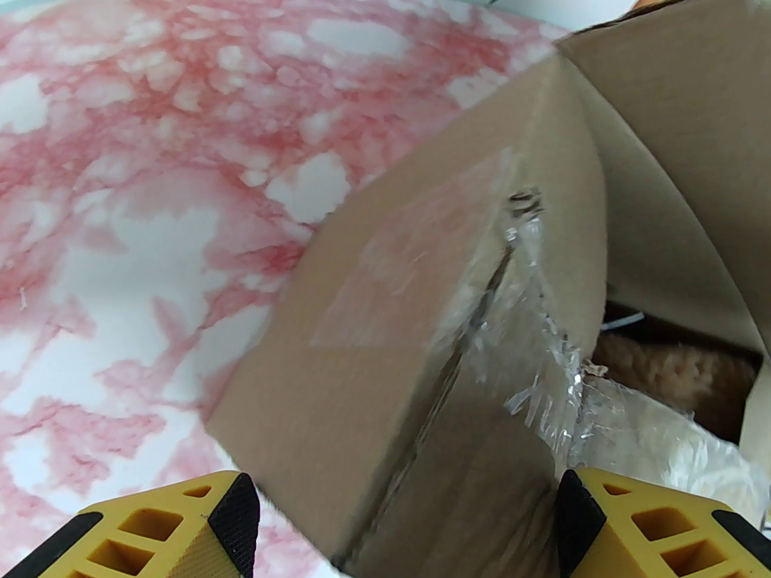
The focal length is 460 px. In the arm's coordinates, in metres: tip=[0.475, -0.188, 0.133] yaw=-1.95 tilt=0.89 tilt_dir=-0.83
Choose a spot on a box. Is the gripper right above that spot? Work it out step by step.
Box: at (673, 144)
Going straight down, the gripper lands at: (379, 482)
Error right in the image ≈ 0.066 m
Error up in the image ≈ 0.081 m
Image right, in the arm's axes = (cos(yaw), sin(yaw)) = (cos(-1.95), sin(-1.95)) = (-0.370, -0.929)
Image up, in the arm's axes = (-sin(yaw), cos(yaw)) = (0.929, -0.370)
Move = error right × image right + error up × image up = 0.066 × (-0.370, -0.929) + 0.081 × (0.929, -0.370) = (0.051, -0.091) m
Goal = tip + move = (0.475, -0.188) + (0.051, -0.091) = (0.526, -0.279) m
Distance to move = √(0.051² + (-0.091)²) = 0.104 m
Lined up (within 0.02 m)? 0.104 ≥ 0.02, so no
